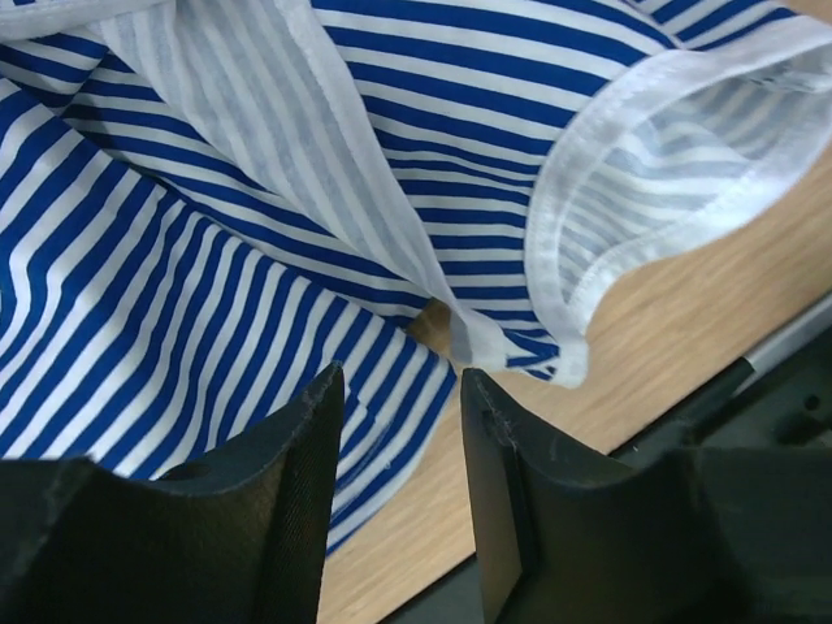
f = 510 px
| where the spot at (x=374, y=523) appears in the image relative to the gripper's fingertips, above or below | Below |
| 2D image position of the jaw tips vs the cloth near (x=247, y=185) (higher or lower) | Lower |
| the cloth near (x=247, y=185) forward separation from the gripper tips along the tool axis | 7cm |
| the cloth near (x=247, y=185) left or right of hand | Left |
